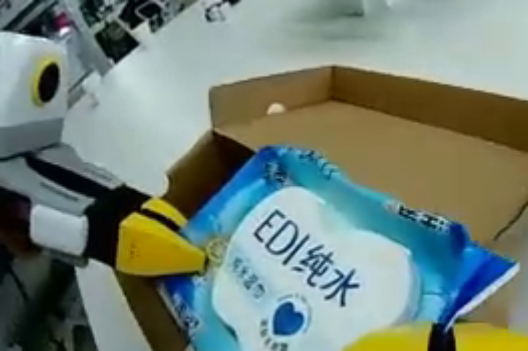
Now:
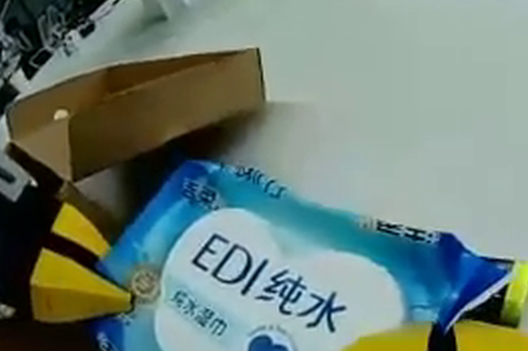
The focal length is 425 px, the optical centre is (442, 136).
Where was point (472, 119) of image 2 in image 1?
out of view
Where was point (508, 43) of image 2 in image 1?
out of view
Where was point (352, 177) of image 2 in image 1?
out of view
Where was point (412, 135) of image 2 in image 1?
out of view
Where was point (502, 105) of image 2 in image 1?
out of view
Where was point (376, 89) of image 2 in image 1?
out of view
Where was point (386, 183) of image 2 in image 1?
out of view
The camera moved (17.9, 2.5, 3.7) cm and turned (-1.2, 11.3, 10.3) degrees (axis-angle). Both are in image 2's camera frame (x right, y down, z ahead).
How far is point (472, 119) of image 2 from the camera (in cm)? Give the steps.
Same point in image 1: out of view, so can't triangulate
Depth ≈ 23.1 cm
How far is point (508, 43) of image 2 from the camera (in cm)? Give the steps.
Same point in image 1: out of view, so can't triangulate
Depth ≈ 26.9 cm
